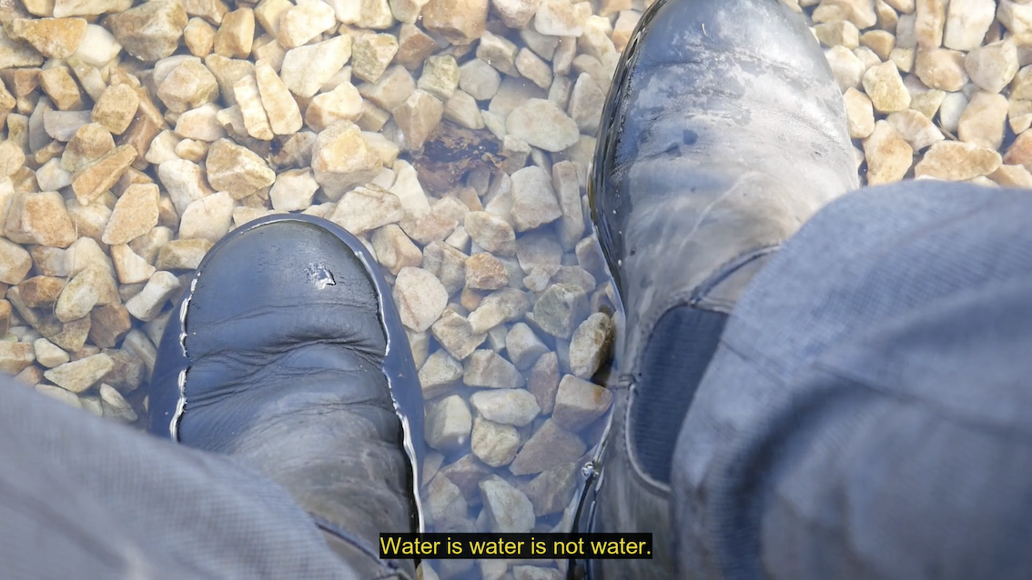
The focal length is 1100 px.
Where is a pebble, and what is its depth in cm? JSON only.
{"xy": [956, 161], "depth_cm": 53.8}
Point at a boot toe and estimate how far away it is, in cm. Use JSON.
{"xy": [278, 318], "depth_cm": 48.4}
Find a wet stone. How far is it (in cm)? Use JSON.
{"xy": [547, 449], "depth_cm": 49.4}
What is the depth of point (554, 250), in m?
0.52
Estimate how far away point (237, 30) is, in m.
0.54
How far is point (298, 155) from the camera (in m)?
0.53
